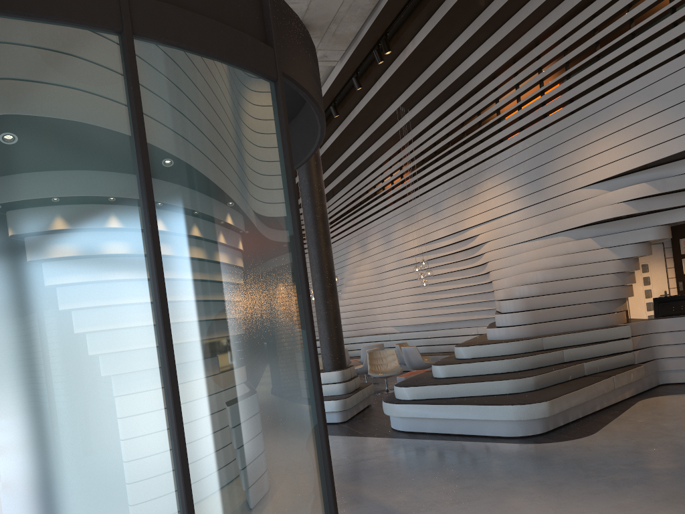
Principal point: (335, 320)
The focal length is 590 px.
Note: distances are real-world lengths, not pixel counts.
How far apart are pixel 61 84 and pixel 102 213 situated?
0.35m

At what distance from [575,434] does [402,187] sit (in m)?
8.92

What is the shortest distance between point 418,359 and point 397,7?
6.06 metres

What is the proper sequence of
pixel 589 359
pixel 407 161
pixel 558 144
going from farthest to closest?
pixel 407 161, pixel 558 144, pixel 589 359

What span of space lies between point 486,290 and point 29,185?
1114 cm

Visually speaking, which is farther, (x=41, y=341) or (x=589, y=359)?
(x=589, y=359)

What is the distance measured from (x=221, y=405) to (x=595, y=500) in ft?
10.9

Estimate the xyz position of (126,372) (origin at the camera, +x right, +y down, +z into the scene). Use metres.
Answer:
(-0.58, 0.14, 1.63)

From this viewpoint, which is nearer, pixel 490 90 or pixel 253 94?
pixel 253 94

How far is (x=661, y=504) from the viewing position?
3903 millimetres

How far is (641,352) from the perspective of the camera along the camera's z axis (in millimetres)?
7968

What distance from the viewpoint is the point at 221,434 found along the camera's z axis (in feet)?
5.92

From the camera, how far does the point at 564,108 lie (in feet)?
27.7

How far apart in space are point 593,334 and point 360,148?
870cm

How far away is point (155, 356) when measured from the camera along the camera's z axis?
1.69 metres

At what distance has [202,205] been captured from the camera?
1827 mm

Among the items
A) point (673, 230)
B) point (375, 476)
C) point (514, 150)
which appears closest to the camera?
point (375, 476)

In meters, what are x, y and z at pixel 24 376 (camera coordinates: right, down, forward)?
(-0.79, 0.14, 1.51)

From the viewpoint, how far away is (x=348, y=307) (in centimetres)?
1676

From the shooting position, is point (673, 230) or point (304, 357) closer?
point (304, 357)

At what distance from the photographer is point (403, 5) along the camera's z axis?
28.6 feet

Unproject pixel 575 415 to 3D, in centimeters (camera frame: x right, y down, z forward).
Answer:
(271, 107, 666)

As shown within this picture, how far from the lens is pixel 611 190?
7944mm
